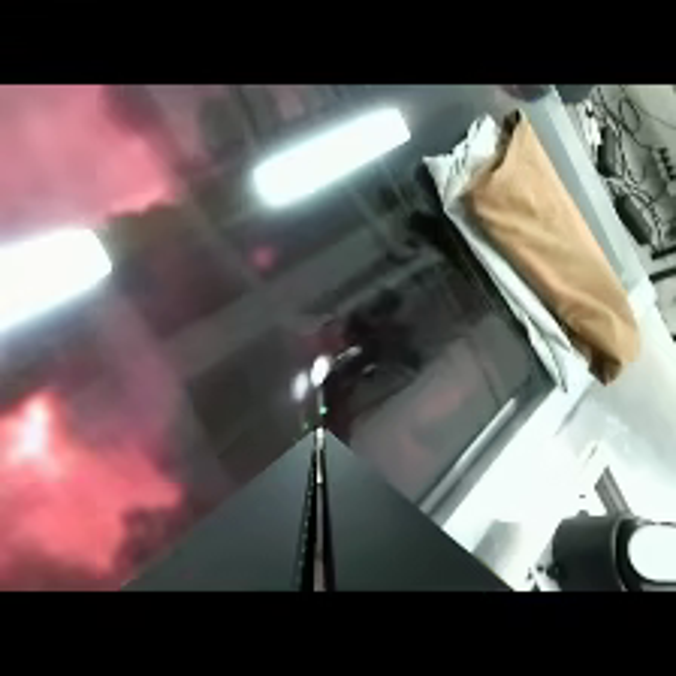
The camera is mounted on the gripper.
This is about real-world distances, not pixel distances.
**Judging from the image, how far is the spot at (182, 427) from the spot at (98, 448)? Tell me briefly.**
Estimated: 70mm.

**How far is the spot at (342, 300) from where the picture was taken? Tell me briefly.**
697mm.

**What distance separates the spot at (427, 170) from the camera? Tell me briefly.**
836mm, roughly.

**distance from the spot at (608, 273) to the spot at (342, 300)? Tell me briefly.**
Straight line: 404mm.

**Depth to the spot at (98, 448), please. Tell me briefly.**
Looks like 503mm.

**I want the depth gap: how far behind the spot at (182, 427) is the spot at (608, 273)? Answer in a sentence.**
My estimate is 357mm.

